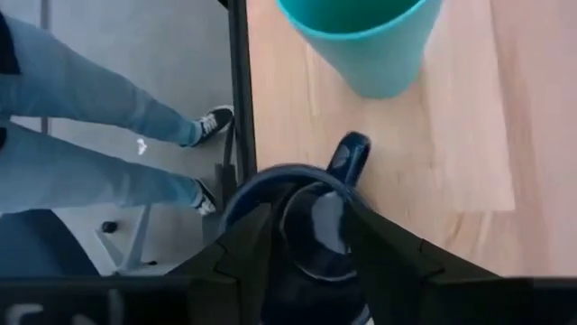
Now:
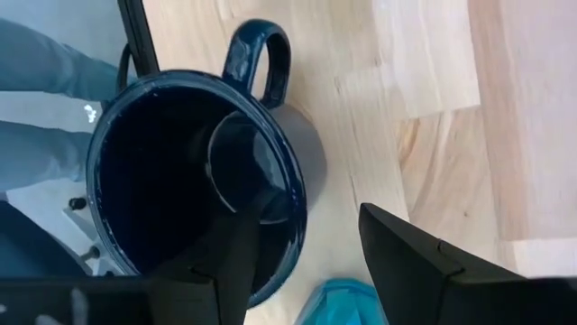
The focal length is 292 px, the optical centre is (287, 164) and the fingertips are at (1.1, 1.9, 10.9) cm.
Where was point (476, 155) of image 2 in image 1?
[511, 252]
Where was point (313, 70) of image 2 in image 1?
[380, 164]
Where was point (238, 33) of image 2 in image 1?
[343, 142]
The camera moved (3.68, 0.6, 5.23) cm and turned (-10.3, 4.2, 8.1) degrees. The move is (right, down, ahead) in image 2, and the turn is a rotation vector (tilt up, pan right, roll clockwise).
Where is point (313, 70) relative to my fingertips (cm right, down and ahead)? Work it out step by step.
In image 1: (380, 164)
Lens distortion: small
Without the rotation = (380, 164) rotated by (10.3, -4.2, -8.1) degrees = (354, 100)
Parallax in x = 354 − 313 = 41 px
Pixels from centre = 354 − 287 = 67 px
Depth = (focal length × move right − pixels from centre × move ahead) ÷ parallax = (292 × 3.68 − 67 × 5.23) ÷ 41 = (1074.56 − 350.41) ÷ 41 = 724.15 ÷ 41 = 17.7 cm
Right of the camera = (x − centre x) × depth ÷ focal length = (313 − 287) × 17.7 ÷ 292 = 1.6 cm
Down from the camera = (y − centre y) × depth ÷ focal length = (70 − 164) × 17.7 ÷ 292 = -5.7 cm
Offset = (right, down, depth) − fingertips = (1.6, -5.7, 17.7) − (1.1, 1.9, 10.9) = (0.5, -7.6, 6.8) cm
Between the fingers? no
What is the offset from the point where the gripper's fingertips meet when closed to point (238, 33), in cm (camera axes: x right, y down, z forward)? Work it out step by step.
In image 1: (343, 142)
Lens distortion: small
Without the rotation = (343, 142) rotated by (10.3, -4.2, -8.1) degrees = (315, 82)
Parallax in x = 315 − 238 = 77 px
Pixels from centre = 315 − 287 = 28 px
Depth = (focal length × move right − pixels from centre × move ahead) ÷ parallax = (292 × 3.68 − 28 × 5.23) ÷ 77 = (1074.56 − 146.44) ÷ 77 = 928.12 ÷ 77 = 12.1 cm
Right of the camera = (x − centre x) × depth ÷ focal length = (238 − 287) × 12.1 ÷ 292 = -2.0 cm
Down from the camera = (y − centre y) × depth ÷ focal length = (33 − 164) × 12.1 ÷ 292 = -5.4 cm
Offset = (right, down, depth) − fingertips = (-2.0, -5.4, 12.1) − (1.1, 1.9, 10.9) = (-3.1, -7.3, 1.2) cm
Between the fingers? no
